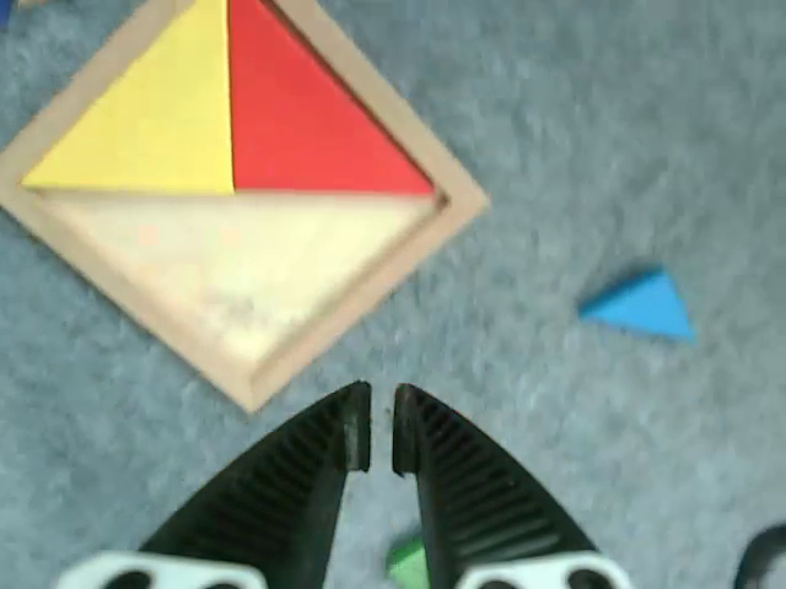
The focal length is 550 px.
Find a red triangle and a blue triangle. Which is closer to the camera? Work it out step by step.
Red triangle: at (303, 135), depth ≈ 18.0 cm
Blue triangle: at (645, 306), depth ≈ 20.7 cm
Compare the depths: 18.0 < 20.7
Closer: red triangle
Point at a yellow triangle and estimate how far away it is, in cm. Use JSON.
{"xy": [154, 135], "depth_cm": 17.8}
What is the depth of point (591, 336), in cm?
21.7
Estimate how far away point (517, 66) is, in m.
0.187
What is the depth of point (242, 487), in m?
0.090
